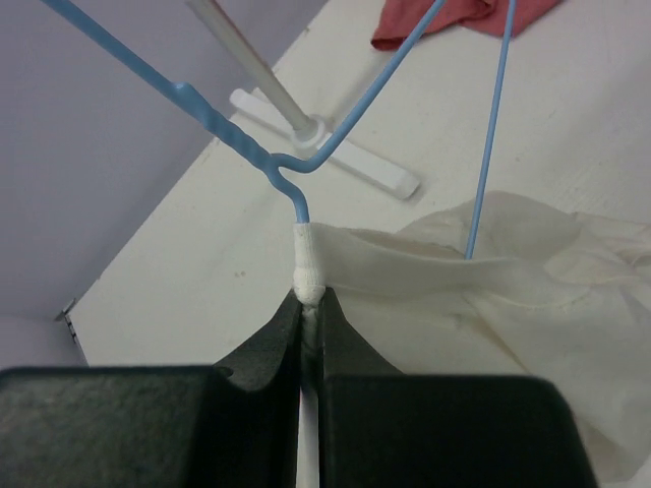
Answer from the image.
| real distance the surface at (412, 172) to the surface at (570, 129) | 0.18 m |
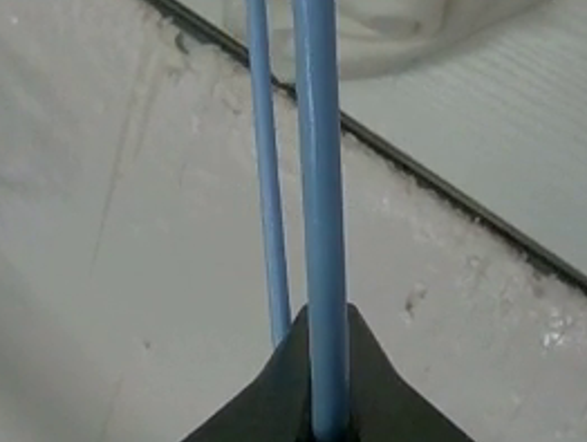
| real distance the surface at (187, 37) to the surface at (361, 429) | 0.30 m |
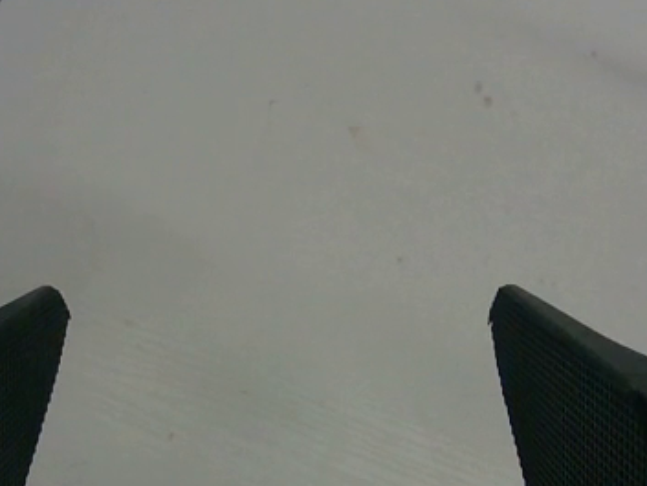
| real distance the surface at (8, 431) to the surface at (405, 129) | 0.36 m |
